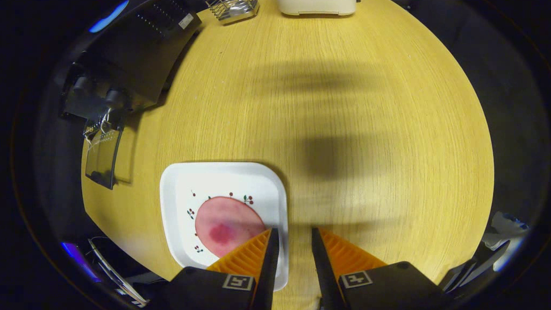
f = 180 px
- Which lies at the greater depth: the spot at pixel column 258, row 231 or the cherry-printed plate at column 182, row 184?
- As for the spot at pixel column 258, row 231 and the cherry-printed plate at column 182, row 184, the farther away is the cherry-printed plate at column 182, row 184.
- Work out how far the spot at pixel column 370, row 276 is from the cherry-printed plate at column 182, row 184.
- The Euclidean distance from the spot at pixel column 370, row 276 to the cherry-printed plate at column 182, row 184 measures 20.8 centimetres.
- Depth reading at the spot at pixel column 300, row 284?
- The distance from the camera to the spot at pixel column 300, row 284 comes out to 14.2 centimetres.
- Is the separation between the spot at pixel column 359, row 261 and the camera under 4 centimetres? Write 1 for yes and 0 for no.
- 0
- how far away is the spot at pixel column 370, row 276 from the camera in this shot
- The spot at pixel column 370, row 276 lies at roughly 5.5 centimetres from the camera.
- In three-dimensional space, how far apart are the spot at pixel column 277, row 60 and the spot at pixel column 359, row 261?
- As the crow flies, the spot at pixel column 277, row 60 to the spot at pixel column 359, row 261 is 23.6 centimetres.
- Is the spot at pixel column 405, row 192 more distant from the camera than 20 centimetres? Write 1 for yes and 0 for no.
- 0
